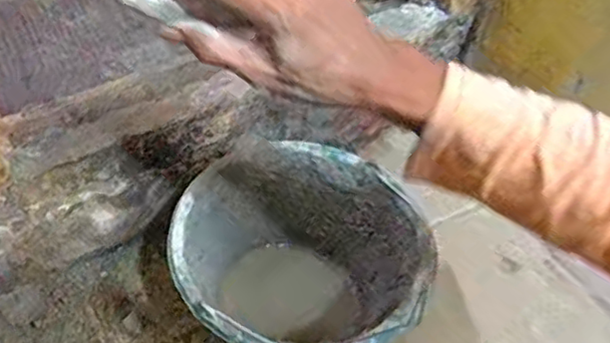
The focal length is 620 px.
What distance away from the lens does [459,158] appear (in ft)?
1.510

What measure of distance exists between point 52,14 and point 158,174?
13.38 inches

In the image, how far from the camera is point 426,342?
82.4 cm

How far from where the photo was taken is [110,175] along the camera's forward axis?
2.465ft

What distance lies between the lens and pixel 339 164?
2.535 feet

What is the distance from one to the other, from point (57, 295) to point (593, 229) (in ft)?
2.082

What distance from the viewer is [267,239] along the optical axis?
82.7 cm

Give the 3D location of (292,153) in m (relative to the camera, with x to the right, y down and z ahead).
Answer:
(-0.021, -0.023, 0.780)

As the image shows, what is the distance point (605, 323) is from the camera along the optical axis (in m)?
0.862

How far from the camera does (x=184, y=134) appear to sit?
773mm

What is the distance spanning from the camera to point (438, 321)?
84.2 cm

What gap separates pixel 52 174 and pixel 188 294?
0.231 meters

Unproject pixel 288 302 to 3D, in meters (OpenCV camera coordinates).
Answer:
(-0.028, 0.173, 0.843)

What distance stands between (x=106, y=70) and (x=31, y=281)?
31.4cm

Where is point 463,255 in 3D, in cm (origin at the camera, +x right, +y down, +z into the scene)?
(19.9, 11.1, 89.4)

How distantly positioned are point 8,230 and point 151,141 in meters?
0.210

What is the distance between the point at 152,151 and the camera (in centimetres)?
75.9
